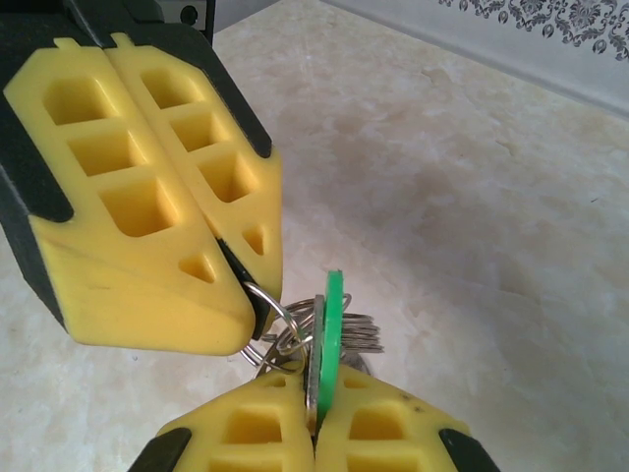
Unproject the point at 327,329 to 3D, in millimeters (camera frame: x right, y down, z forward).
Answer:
(2, 15, 64)

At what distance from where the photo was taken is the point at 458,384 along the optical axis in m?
0.28

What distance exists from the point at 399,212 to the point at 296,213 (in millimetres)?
103

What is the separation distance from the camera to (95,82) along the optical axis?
0.07m

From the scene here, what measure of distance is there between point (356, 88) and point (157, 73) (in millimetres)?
461

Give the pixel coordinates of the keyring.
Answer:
(359, 331)

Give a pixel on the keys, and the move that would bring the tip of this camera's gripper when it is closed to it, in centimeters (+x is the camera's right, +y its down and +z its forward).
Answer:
(332,315), offset (0.2, -2.3, -2.8)

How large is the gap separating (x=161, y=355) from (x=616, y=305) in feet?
1.20

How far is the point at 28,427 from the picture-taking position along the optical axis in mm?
300

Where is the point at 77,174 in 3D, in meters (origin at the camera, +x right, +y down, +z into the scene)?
(-0.040, -0.011, 0.064)

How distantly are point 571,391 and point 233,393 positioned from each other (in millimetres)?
283

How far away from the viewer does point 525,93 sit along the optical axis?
18.03 inches

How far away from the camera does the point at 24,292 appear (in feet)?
1.24

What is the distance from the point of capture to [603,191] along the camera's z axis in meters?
0.36

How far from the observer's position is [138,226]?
0.07 m

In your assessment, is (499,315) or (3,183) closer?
(3,183)

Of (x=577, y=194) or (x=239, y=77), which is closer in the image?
(x=577, y=194)

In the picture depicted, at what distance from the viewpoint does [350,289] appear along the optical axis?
1.103 ft

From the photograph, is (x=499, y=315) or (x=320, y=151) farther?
(x=320, y=151)
